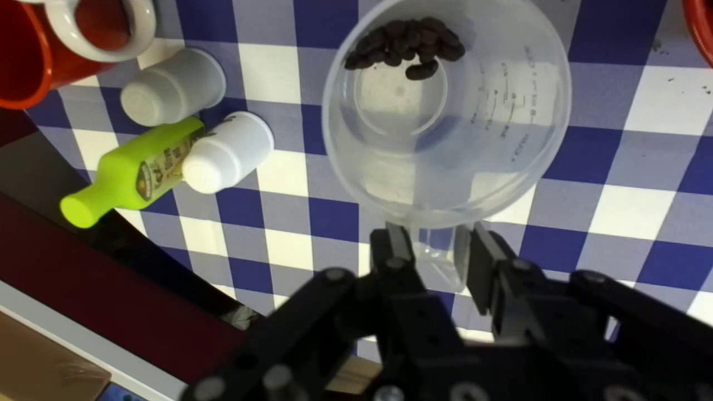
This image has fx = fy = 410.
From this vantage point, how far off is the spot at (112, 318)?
59.4 centimetres

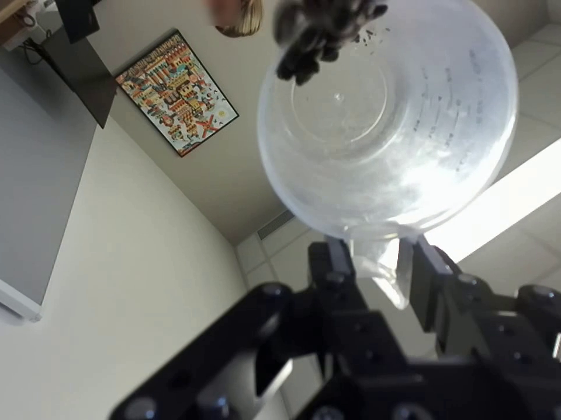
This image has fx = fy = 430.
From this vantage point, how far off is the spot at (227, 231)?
406.0 centimetres

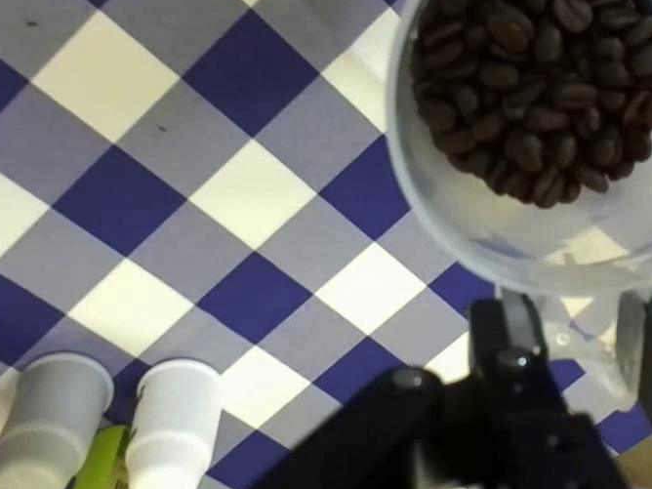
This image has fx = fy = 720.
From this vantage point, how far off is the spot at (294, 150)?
34.7 centimetres

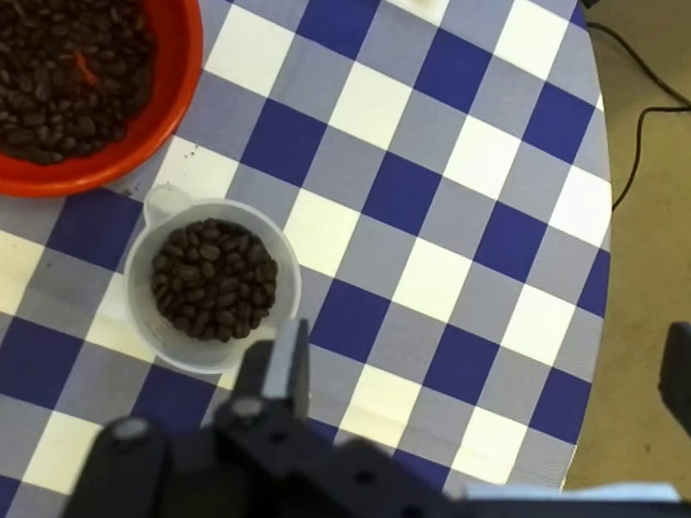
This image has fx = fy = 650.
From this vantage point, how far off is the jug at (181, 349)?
35.8 centimetres

